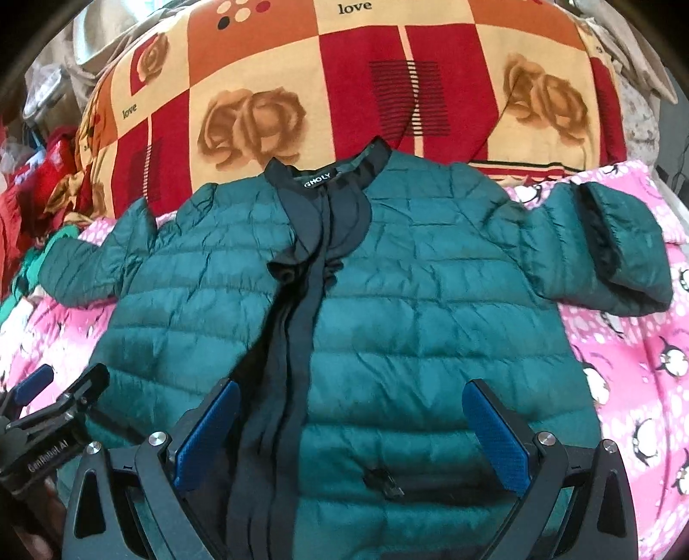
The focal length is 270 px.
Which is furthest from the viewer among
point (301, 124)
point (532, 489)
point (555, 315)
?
point (301, 124)

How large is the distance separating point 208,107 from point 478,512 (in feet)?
1.939

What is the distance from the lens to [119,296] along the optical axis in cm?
22.8

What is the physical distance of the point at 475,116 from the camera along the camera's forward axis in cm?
28.5

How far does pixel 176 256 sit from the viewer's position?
246 mm

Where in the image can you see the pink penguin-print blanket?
(637, 388)

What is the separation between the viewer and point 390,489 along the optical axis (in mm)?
111

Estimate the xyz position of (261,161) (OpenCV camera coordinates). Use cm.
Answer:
(-13.2, -22.2, 35.3)

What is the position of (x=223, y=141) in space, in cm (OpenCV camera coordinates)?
(-20.3, -27.0, 34.3)

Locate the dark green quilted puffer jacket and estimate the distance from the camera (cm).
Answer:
(422, 302), 18.9 cm

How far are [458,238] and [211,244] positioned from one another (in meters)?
0.252

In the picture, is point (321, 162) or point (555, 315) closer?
point (555, 315)

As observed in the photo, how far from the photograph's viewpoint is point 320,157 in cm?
34.3

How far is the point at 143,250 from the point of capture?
0.250 m

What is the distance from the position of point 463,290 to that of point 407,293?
0.151 feet

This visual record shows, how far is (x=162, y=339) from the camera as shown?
0.182 m

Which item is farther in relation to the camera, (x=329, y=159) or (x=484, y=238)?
(x=329, y=159)

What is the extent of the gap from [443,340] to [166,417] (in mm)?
196

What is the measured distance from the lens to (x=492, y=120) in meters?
0.282
